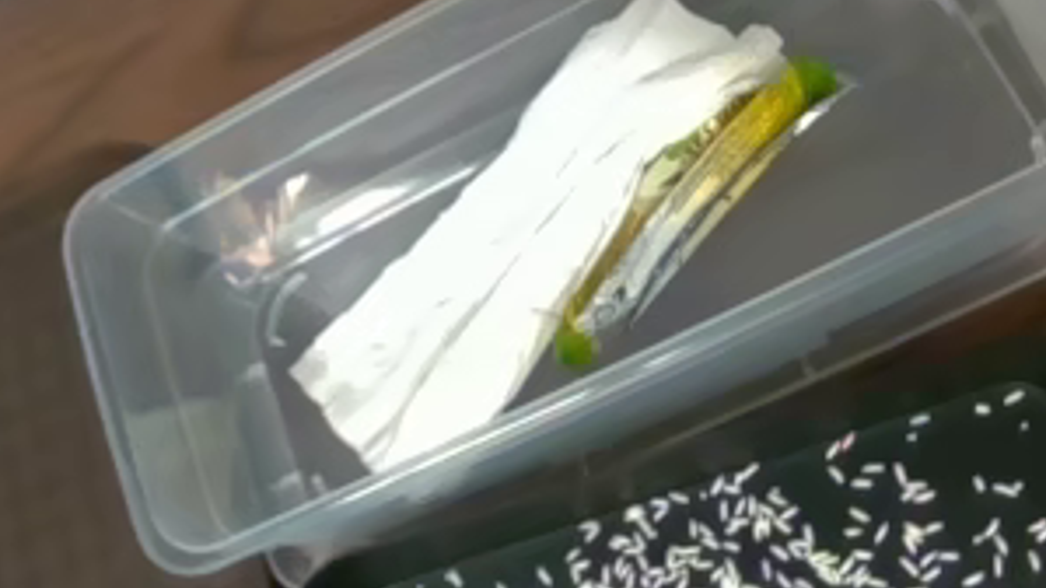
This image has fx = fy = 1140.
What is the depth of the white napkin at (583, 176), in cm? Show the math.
Real size ≈ 19.6 cm
Edge pixels: (349, 442), (717, 25)
Apparent size = √((717 − 349)² + (442 − 25)²) = 556 px
Distance from the camera = focal length × real size ÷ apparent size = 1140 × 19.6 ÷ 556 = 40.2 cm
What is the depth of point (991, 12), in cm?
38.1
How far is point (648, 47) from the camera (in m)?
0.378
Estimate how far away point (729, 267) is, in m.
0.396
